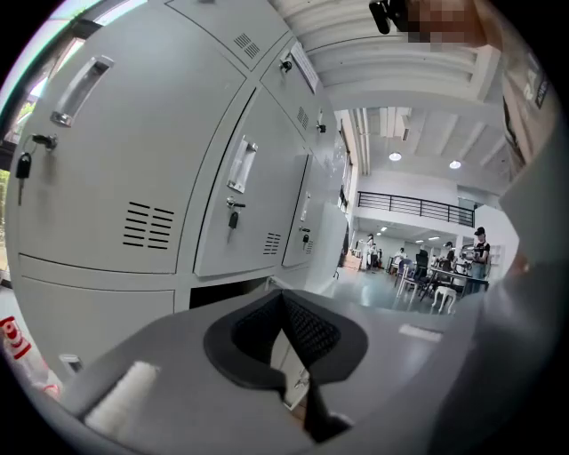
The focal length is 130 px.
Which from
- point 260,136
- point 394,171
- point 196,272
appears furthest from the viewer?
point 394,171

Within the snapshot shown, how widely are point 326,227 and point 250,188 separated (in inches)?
21.92

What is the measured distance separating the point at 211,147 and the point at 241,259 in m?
0.230

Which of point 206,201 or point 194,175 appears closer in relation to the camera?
point 194,175

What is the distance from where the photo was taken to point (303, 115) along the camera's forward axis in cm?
40.1

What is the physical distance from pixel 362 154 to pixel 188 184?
24.462 ft

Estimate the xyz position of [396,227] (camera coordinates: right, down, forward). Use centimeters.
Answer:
(463.4, 3.4, 452.4)

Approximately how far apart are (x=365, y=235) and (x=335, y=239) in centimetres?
521.5

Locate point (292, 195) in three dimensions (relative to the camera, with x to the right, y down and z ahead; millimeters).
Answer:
(31, -102, 428)

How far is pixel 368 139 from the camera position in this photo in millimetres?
4601

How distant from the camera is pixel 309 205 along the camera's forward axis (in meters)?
0.539

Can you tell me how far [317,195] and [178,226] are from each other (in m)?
0.553

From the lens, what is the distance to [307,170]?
0.474m

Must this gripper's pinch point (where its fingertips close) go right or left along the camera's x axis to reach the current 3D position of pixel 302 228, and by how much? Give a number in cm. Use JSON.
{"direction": "right", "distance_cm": 6.6}

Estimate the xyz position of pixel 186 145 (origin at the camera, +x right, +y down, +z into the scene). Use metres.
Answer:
(-0.148, -0.124, 0.160)

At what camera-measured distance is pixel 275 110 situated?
286 mm

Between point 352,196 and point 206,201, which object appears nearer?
point 206,201

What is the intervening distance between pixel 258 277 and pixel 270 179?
0.266 meters

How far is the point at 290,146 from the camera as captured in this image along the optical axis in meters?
0.366

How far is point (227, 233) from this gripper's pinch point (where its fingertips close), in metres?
0.180

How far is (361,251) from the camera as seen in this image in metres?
4.686

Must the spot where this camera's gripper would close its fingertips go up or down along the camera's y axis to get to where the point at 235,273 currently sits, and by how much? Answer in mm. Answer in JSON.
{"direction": "down", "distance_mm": 54}

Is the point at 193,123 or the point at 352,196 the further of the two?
the point at 352,196

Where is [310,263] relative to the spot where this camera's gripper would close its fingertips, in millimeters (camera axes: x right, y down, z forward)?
(138, 146, 584)

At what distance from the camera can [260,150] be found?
27.6 centimetres

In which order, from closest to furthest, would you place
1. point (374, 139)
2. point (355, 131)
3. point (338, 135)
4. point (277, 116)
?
point (277, 116)
point (338, 135)
point (355, 131)
point (374, 139)

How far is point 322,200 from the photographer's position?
0.667 metres
